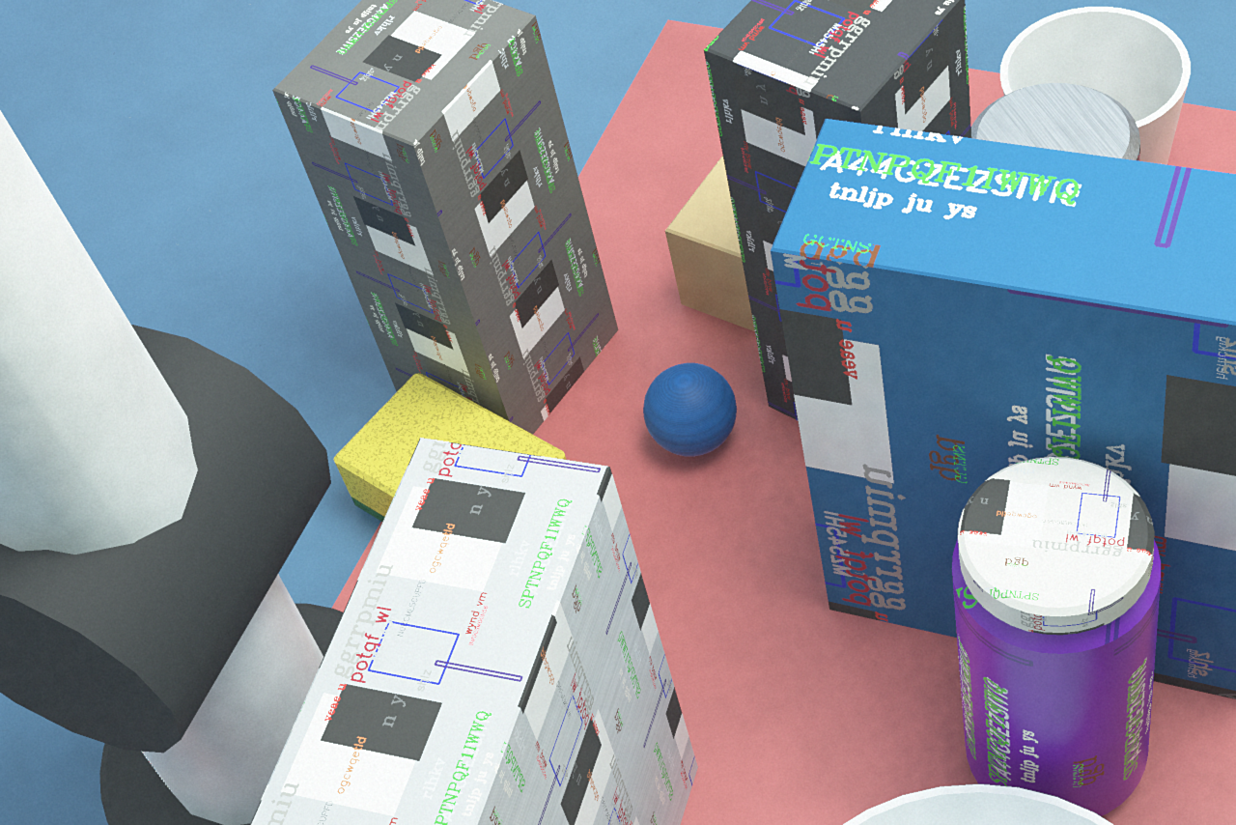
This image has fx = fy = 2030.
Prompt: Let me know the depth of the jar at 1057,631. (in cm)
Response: 63.7 centimetres

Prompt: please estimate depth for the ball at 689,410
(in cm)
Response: 84.4 centimetres

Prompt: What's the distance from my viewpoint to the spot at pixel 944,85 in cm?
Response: 73.4 centimetres

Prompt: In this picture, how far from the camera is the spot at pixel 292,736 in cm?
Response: 58.7 centimetres

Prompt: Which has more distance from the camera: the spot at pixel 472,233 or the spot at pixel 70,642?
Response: The spot at pixel 472,233

